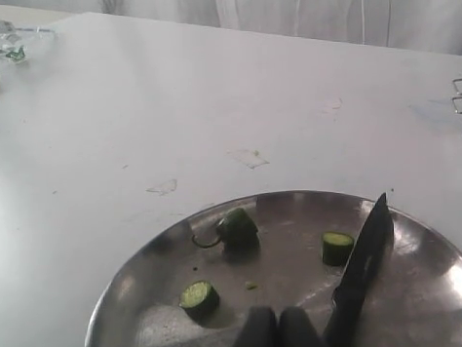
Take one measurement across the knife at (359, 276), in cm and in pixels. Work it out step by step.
Actual size ≈ 2.5 cm
Endpoints: (344, 271), (374, 282)
Size in pixels = sqrt((374 - 344)^2 + (282 - 271)^2) = 32 px
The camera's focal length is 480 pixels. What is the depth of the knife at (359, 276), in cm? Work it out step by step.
Depth = focal length * actual size / size in pixels = 480 * 2.5 / 32 = 37.5 cm
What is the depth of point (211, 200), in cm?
48.6
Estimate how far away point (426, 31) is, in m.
0.824
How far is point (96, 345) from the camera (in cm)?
31.2
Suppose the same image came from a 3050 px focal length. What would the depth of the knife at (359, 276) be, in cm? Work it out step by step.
Depth = focal length * actual size / size in pixels = 3050 * 2.5 / 32 = 238.3 cm
